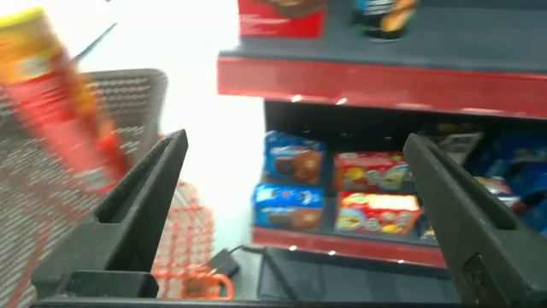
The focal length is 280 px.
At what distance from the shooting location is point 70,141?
0.254 meters

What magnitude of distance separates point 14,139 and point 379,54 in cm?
49.6

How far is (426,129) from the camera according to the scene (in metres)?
0.577

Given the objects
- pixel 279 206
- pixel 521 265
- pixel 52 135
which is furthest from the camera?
pixel 279 206

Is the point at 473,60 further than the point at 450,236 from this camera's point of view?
Yes

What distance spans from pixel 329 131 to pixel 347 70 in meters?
0.401

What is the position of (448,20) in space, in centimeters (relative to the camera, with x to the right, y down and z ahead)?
(20.2, -15.8, 31.9)

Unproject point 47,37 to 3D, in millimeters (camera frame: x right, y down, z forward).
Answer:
(-163, -87, 198)

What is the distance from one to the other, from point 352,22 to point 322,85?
101 mm

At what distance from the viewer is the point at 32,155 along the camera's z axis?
37.9cm

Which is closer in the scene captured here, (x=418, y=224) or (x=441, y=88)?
(x=441, y=88)

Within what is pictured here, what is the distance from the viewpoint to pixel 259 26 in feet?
0.951

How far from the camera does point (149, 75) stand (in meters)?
0.368

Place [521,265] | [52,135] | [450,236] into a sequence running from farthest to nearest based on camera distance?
[52,135]
[450,236]
[521,265]

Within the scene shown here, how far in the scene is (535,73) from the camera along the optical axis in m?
0.254

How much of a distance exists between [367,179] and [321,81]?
0.397 m

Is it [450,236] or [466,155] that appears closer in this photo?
[450,236]

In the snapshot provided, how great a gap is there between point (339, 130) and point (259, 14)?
423mm

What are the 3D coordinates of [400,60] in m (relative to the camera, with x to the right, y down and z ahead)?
(0.122, -0.094, 0.267)

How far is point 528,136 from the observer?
576mm

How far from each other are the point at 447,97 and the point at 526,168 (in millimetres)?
467

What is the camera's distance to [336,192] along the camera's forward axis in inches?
25.34

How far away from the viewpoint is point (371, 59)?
0.270 m
